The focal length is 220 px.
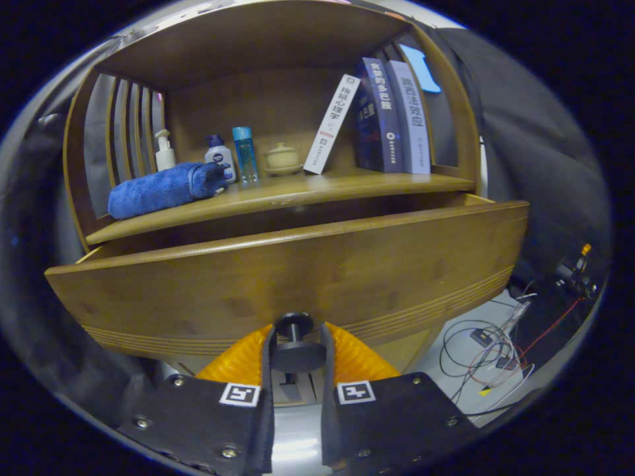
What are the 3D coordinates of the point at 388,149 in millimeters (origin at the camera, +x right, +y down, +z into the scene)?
(119, -167, 318)

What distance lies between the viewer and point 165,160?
1.184 ft

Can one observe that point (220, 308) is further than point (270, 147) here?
No

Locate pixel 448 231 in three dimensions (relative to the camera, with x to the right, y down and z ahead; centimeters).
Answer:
(10.6, -0.7, 15.1)

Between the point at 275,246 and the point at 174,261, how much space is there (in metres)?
0.070

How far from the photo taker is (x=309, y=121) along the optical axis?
18.83 inches

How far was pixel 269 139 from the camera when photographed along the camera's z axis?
0.481 meters

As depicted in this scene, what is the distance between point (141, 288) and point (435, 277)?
0.241 meters

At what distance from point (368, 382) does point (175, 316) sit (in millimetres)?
148

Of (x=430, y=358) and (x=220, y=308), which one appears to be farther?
(x=430, y=358)

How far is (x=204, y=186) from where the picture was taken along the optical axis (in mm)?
250

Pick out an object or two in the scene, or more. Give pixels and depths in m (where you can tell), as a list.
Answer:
- wooden cabinet [282,86]: 0.421 m
- knob [296,338]
- rolled blue towel [160,190]: 0.223 m
- countertop [296,192]: 0.220 m

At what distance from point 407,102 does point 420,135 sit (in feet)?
0.228

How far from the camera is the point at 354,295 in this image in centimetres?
15.3

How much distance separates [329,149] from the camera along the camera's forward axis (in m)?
0.355

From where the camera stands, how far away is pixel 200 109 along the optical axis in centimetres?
40.1

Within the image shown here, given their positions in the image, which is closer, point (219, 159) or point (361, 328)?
point (361, 328)

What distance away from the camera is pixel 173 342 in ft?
0.453
